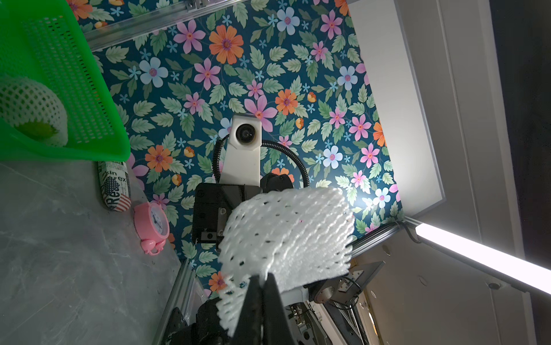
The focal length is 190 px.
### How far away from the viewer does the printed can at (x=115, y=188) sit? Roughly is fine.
0.45 m

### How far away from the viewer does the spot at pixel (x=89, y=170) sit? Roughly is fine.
0.43 m

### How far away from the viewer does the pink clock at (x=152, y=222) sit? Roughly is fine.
0.53 m

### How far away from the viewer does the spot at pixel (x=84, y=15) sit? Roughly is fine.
0.50 m

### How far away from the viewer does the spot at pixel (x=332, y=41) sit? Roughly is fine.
0.72 m

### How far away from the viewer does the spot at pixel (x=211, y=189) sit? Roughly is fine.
0.20 m

